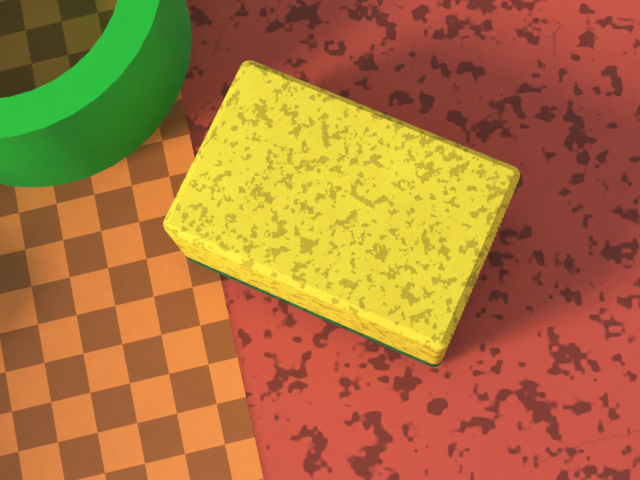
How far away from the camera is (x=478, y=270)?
303 millimetres

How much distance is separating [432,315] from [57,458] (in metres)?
0.13

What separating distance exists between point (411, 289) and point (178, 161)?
0.10m

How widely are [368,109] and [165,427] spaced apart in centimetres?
11.5

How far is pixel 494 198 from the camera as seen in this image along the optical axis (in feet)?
1.00

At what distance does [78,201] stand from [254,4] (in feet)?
0.29

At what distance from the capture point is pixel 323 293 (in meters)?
0.30

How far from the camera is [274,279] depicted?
307mm

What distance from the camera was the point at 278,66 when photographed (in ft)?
1.19

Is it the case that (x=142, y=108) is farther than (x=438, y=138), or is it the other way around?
(x=142, y=108)

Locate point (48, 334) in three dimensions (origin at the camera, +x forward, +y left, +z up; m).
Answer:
(0.347, 0.086, -0.030)

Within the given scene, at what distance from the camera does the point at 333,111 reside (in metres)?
0.32

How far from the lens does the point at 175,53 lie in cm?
34.7

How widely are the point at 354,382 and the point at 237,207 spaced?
69mm

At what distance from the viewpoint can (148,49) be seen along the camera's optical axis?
32.2cm

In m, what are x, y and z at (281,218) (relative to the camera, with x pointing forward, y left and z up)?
(0.308, 0.011, 0.006)

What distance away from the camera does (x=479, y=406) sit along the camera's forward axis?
0.33m

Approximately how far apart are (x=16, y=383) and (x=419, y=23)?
17.4 centimetres

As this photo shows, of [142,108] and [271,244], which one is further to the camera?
[142,108]

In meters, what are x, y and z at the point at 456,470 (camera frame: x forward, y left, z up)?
(0.330, -0.041, -0.069)
